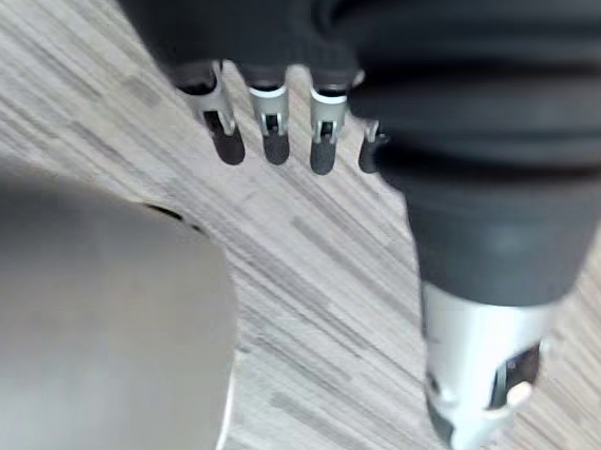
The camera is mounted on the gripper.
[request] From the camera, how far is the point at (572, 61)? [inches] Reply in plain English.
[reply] Around 2.3 inches.
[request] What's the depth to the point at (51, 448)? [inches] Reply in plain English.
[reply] That's 2.5 inches.
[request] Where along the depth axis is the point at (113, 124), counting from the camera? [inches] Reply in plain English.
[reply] I'd say 24.1 inches.
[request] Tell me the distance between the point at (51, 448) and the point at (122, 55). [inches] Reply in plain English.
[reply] That's roughly 29.7 inches.
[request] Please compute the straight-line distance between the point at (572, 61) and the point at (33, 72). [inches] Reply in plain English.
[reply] The distance is about 30.2 inches.
